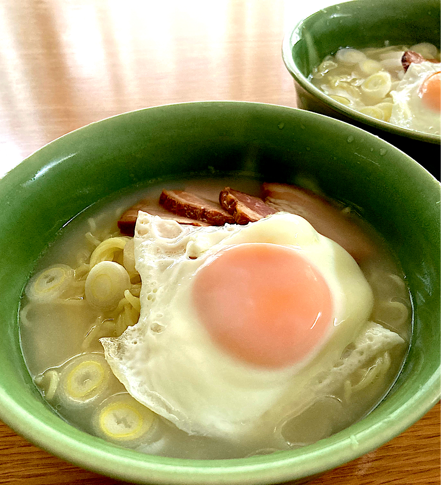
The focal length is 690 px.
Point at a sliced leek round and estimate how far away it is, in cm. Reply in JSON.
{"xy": [123, 419], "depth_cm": 21.1}
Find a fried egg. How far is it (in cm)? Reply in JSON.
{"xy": [236, 320], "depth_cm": 21.3}
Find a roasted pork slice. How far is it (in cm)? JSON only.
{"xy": [320, 217], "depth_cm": 26.5}
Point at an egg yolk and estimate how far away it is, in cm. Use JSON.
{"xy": [263, 303], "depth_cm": 21.5}
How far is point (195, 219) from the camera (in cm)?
26.4
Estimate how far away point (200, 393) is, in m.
0.207
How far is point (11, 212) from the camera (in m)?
0.231
